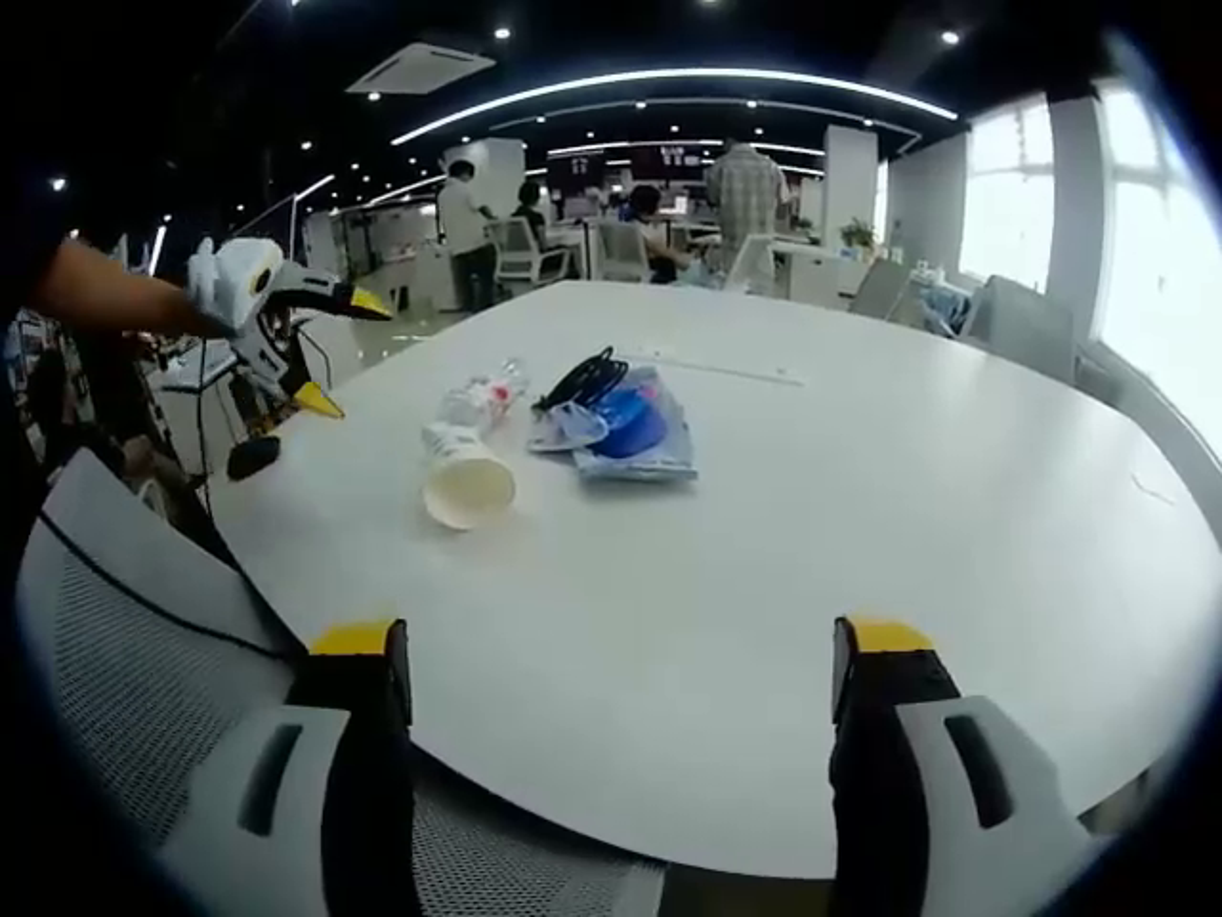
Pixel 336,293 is 19.7 cm above the table.
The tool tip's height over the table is 11.1 cm.
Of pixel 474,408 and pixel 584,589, pixel 584,589 is lower.
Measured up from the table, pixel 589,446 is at 1.6 cm.
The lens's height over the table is 22.9 cm.
